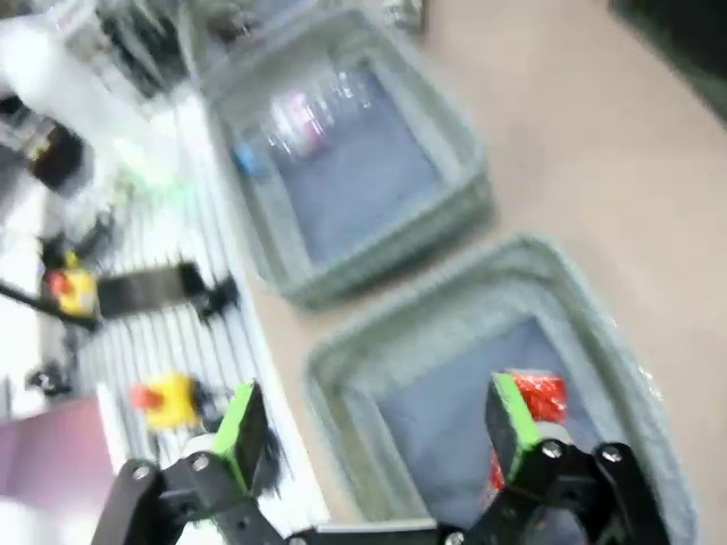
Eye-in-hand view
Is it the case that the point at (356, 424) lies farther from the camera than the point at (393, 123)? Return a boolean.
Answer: False
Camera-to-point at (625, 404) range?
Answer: 0.262 m
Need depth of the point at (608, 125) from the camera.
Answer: 0.380 m
